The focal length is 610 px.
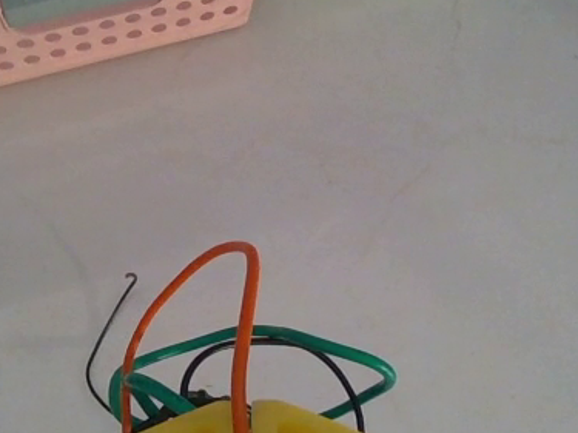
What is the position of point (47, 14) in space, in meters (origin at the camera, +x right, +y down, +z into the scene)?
(-0.114, -0.095, 0.274)

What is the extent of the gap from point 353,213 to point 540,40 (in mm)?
187

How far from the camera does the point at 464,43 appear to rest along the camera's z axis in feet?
1.32

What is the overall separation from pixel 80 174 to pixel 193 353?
11.6cm

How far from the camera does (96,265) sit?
1.026 ft

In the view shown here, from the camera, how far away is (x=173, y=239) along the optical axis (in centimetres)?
32.5

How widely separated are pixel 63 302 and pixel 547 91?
323 mm

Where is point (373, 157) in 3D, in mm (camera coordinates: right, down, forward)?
(49, -35, 363)

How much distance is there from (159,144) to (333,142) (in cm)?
10.2

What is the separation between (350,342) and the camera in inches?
12.69

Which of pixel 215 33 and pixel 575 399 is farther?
pixel 215 33

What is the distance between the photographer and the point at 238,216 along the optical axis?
33.6cm

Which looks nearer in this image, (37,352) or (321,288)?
(37,352)

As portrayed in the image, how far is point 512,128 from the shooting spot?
387 mm

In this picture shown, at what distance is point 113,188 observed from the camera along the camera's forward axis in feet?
1.08

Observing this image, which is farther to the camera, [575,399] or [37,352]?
[575,399]

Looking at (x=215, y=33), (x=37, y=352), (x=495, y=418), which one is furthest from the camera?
(x=215, y=33)

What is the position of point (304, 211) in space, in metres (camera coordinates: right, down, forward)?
(0.008, -0.003, 0.344)

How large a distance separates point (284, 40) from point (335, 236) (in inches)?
5.15

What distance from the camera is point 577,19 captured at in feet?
1.40

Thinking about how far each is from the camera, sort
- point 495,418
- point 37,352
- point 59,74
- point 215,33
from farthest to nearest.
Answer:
point 215,33 > point 59,74 > point 495,418 > point 37,352

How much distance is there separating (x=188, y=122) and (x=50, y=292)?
0.12 metres

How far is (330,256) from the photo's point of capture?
1.106 feet
